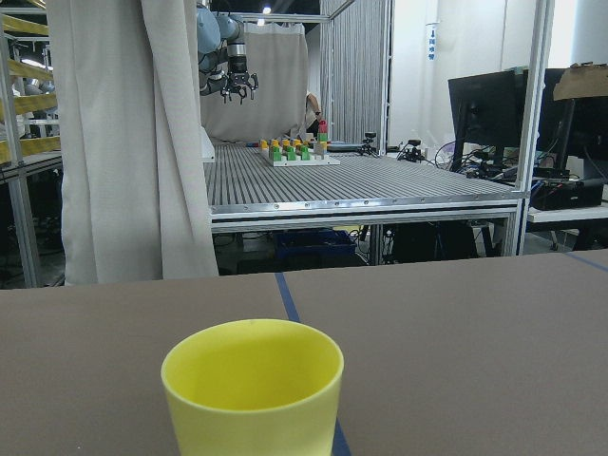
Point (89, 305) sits 45.3 centimeters from the camera.
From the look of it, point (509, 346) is 36.7 centimeters from the camera.
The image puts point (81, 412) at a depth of 28.9 centimeters.
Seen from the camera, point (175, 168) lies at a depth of 98.0 centimeters.
